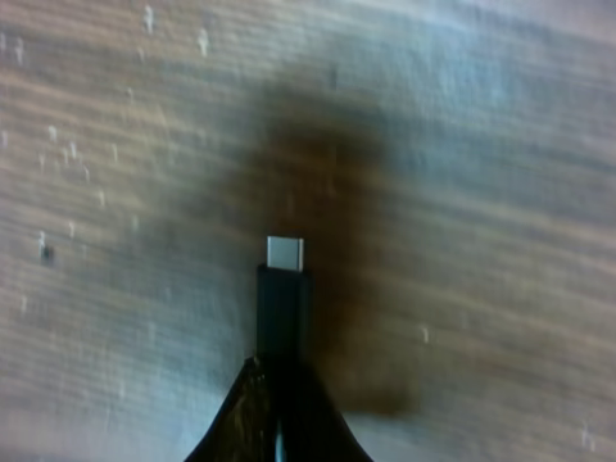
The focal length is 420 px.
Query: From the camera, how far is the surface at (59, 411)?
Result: 107 mm.
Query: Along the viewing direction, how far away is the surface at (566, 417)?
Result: Approximately 99 mm.
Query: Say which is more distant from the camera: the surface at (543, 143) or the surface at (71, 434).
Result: The surface at (71, 434), I'd say.
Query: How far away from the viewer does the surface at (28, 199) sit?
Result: Somewhere near 97 mm.
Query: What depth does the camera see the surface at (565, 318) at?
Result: Maybe 95 mm.
